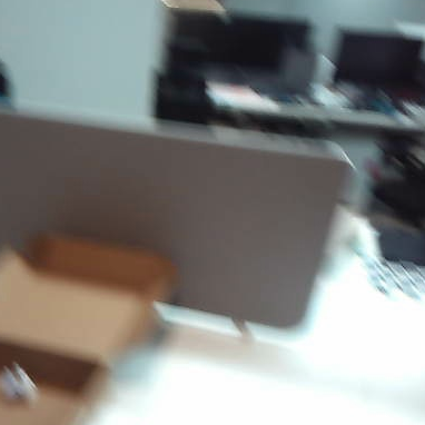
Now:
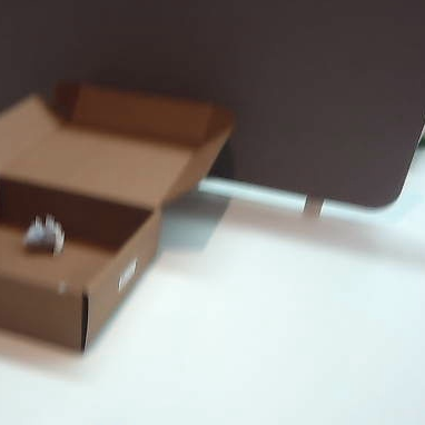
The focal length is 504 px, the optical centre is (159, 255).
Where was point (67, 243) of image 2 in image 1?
[41, 390]
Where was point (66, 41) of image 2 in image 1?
[39, 203]
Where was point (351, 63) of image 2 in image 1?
[265, 232]
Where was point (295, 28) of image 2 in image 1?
[221, 205]
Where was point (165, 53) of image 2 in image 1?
[120, 216]
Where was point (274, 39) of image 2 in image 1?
[205, 212]
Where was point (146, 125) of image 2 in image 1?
[106, 272]
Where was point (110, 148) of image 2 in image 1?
[76, 298]
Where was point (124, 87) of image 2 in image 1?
[88, 238]
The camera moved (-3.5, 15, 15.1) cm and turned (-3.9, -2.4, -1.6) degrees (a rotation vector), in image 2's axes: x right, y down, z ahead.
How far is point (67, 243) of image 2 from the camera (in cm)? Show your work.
Match in image 1: (41, 390)
Lens distortion: small
Corrected for the turn = (41, 390) rotated by (3.9, 2.4, 1.6) degrees = (62, 350)
Parallax in y = 350 - 243 = 107 px
Pixels from centre = 350 - 255 = 95 px
Depth = (focal length * move down - pixels from centre * move ahead) / parallax = (504 * 15 - 95 * 15.1) / 107 = (7560 - 1434.5) / 107 = 6125.5 / 107 = 57.2 cm
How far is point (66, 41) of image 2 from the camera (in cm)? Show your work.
Match in image 1: (39, 203)
Lens distortion: small
Corrected for the turn = (39, 203) rotated by (3.9, 2.4, 1.6) degrees = (62, 166)
Parallax in y = 166 - 41 = 125 px
Pixels from centre = 166 - 255 = -89 px
Depth = (focal length * move down - pixels from centre * move ahead) / parallax = (504 * 15 - (-89) * 15.1) / 125 = (7560 - (-1343.9)) / 125 = 8903.9 / 125 = 71.2 cm
